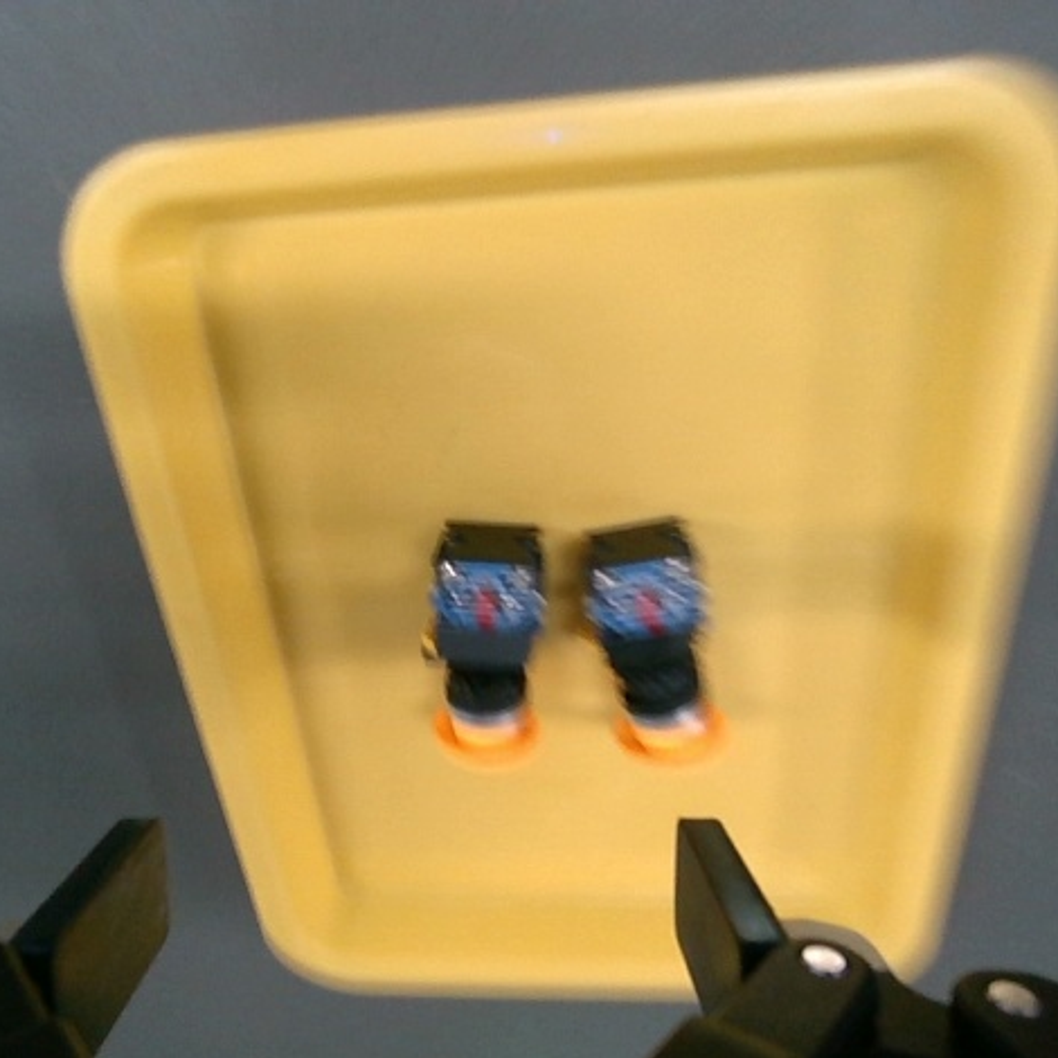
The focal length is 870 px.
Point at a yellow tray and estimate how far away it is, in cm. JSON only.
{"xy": [296, 296], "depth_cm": 26.8}
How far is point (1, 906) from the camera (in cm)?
42.3
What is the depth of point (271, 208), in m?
0.250
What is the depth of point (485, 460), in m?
0.288
